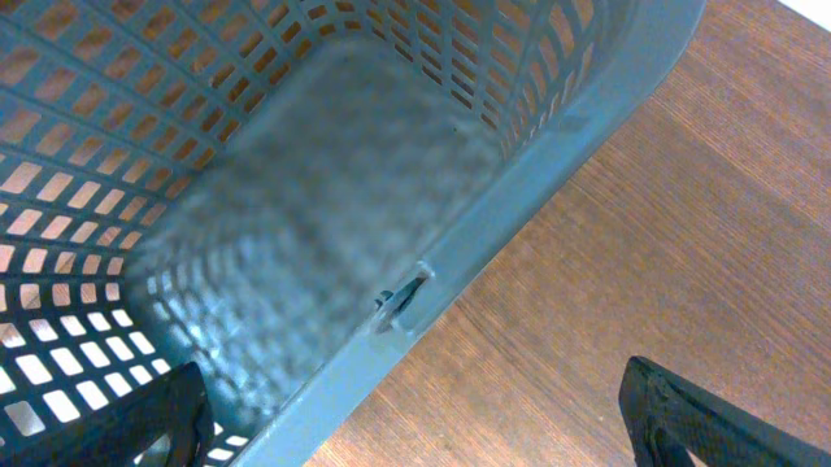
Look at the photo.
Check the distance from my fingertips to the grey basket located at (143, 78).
Around 30.8 cm

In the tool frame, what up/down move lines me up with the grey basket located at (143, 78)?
Up: 4.2 cm

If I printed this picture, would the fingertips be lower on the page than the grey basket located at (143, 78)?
Yes

